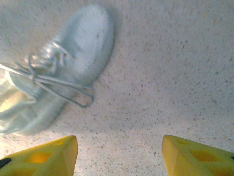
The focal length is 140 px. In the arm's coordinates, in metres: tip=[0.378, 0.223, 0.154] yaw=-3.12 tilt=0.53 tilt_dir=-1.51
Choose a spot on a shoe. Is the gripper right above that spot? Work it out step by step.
Shoe: pixel (75, 45)
Where the gripper would land: (121, 116)
Error right in the picture ~ -0.071 m
Error up in the picture ~ 0.112 m
Picture right, in the arm's axes = (cos(yaw), sin(yaw)) = (cos(-3.12), sin(-3.12)) = (-1.000, -0.022)
Picture up, in the arm's axes = (-sin(yaw), cos(yaw)) = (0.022, -1.000)
Move = error right * picture right + error up * picture up = -0.071 * (-1.000, -0.022) + 0.112 * (0.022, -1.000) = (0.073, -0.110) m
Target = tip + move = (0.378, 0.223) + (0.073, -0.110) = (0.451, 0.113) m
Distance to move = sqrt(0.073**2 + (-0.110)**2) = 0.132 m
Lined up (within 0.02 m)? 0.132 >= 0.02, so no
